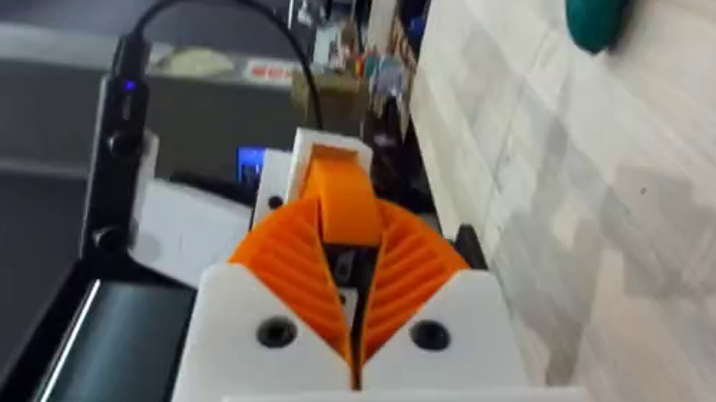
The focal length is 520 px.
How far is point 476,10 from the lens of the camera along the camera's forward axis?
559 mm

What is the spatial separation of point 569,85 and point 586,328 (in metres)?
0.152

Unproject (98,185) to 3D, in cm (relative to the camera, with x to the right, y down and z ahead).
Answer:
(-16.2, -1.0, 32.1)

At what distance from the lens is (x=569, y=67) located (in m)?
0.343

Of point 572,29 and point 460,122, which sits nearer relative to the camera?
point 572,29

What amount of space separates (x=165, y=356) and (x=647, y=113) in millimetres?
3935

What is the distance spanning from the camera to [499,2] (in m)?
0.489

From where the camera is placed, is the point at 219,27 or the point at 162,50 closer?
the point at 162,50

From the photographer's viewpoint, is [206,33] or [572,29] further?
[206,33]

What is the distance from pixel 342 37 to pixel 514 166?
3.658m

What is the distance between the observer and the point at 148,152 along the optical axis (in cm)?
32.6

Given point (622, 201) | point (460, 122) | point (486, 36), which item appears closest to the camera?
point (622, 201)

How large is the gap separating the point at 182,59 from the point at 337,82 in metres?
1.257

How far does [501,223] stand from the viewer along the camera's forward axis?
16.92 inches

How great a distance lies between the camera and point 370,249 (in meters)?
0.176

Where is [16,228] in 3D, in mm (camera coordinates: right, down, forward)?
(-1934, 154, 2896)

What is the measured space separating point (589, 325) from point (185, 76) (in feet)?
9.639

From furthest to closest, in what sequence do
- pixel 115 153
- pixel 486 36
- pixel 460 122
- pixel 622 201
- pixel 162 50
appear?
1. pixel 162 50
2. pixel 460 122
3. pixel 486 36
4. pixel 115 153
5. pixel 622 201

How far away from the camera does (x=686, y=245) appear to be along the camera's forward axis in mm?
225

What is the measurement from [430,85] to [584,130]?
0.444 m

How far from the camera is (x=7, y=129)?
10.292ft

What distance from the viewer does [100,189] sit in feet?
1.056

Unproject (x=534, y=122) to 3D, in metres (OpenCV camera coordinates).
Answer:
(0.129, -0.058, 0.387)
